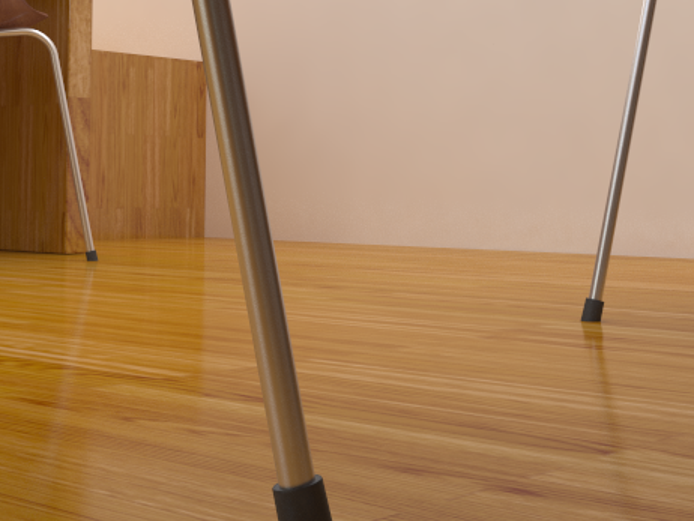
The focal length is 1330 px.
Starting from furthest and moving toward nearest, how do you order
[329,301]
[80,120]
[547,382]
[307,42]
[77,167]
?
[307,42] > [80,120] > [77,167] > [329,301] > [547,382]

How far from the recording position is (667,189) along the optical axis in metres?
2.36

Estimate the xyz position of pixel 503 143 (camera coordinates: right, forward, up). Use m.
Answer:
(0.31, 2.59, 0.23)

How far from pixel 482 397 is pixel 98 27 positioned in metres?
2.84

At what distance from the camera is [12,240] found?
2.37m

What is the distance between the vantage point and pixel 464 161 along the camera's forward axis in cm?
265

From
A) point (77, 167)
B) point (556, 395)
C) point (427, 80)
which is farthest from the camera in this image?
point (427, 80)

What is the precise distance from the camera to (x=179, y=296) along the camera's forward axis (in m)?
1.41

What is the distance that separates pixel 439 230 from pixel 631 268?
723 millimetres

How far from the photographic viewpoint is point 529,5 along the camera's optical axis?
2536 millimetres

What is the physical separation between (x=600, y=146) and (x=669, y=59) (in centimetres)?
21

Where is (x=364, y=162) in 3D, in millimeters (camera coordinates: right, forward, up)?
(37, 2828, 208)

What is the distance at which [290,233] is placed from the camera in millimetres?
2977

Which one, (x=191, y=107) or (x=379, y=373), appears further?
(x=191, y=107)

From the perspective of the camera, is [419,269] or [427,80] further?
[427,80]

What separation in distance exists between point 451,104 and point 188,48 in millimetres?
808

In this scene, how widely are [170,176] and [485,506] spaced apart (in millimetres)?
2643

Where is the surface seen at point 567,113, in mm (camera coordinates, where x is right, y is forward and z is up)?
(415, 2491, 277)

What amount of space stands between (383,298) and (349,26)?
5.01 feet

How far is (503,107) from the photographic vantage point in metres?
2.59

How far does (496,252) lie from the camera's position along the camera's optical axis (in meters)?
2.48

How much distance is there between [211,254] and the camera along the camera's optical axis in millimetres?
2326

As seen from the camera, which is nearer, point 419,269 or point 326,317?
point 326,317
